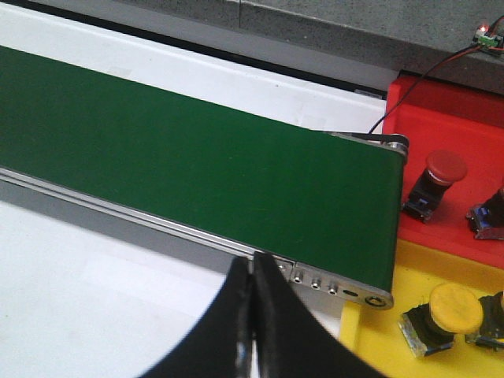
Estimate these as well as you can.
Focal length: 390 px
[INFO] the yellow tray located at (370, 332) z-depth (inches): 13.6
[INFO] the large-looking yellow round button located at (455, 307) offset left or right of the jaws (inches): right 5.8
[INFO] jaw tip to the red button located at (446, 165) distance (inches): 12.4
